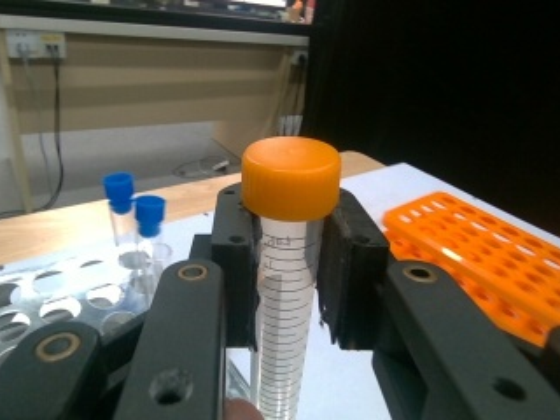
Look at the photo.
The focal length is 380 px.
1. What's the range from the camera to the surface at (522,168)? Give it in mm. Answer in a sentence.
The depth is 1090 mm.
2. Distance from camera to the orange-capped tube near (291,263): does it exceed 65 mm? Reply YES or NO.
YES
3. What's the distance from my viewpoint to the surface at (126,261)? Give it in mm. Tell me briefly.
Maybe 222 mm.
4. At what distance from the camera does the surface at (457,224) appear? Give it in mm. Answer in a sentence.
Its depth is about 404 mm.
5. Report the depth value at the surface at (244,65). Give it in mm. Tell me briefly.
1682 mm.
